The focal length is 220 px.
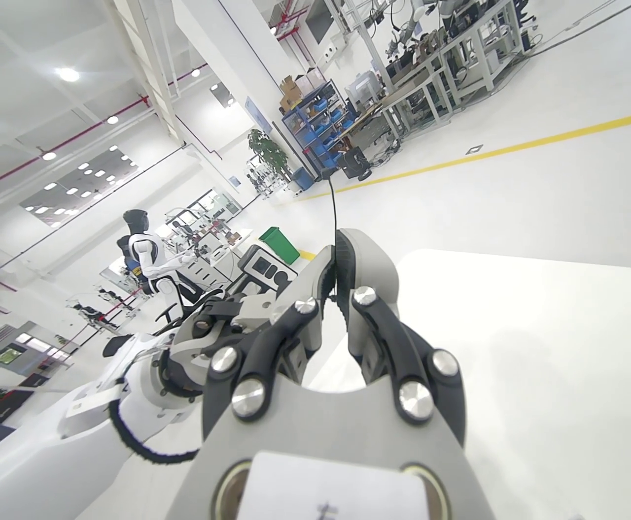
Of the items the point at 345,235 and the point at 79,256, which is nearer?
the point at 345,235

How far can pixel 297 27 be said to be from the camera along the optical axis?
5.982 m

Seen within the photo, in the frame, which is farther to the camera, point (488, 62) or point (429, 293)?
point (488, 62)

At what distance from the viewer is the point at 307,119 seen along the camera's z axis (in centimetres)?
440.8

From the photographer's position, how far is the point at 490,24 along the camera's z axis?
2.830 m

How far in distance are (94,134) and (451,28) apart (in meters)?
8.054

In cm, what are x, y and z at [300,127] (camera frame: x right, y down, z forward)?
(-69.3, -240.6, 453.4)

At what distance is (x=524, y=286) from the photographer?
0.331m

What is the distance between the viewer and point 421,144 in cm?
311.0

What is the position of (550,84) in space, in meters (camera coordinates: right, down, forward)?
(2.089, -1.535, 2.115)

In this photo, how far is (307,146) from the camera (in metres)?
4.746

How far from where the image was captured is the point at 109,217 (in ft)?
18.426

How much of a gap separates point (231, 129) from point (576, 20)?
7.441 meters

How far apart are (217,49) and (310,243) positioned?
401.0cm

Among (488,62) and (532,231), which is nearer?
(532,231)

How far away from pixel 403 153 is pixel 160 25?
5848 mm

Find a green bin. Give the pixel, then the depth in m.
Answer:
(280, 243), 2.567 m

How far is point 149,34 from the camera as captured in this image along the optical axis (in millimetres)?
4384
